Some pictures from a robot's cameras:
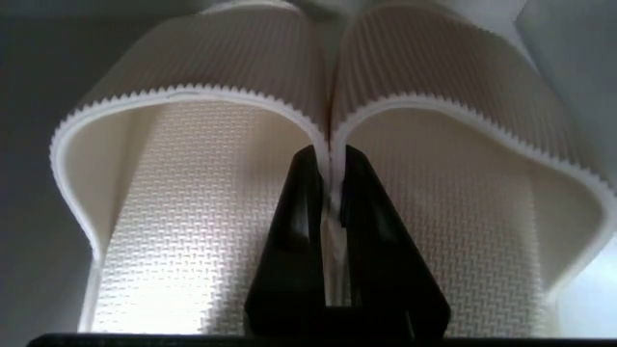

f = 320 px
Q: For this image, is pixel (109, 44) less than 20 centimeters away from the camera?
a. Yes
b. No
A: b. No
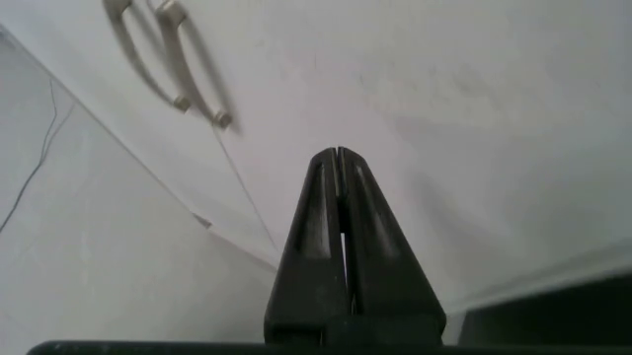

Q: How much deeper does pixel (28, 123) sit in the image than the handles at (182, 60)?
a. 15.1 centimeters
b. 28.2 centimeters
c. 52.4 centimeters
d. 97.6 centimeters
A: d. 97.6 centimeters
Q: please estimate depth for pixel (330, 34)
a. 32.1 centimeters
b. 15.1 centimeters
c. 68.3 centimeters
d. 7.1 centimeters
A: b. 15.1 centimeters
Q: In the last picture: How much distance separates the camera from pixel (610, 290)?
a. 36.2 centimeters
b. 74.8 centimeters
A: a. 36.2 centimeters
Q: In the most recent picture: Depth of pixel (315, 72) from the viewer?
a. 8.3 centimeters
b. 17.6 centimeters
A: b. 17.6 centimeters
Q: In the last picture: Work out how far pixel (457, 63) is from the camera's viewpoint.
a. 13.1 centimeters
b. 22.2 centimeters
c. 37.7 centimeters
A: a. 13.1 centimeters
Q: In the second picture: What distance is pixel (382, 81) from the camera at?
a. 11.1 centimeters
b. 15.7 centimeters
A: b. 15.7 centimeters
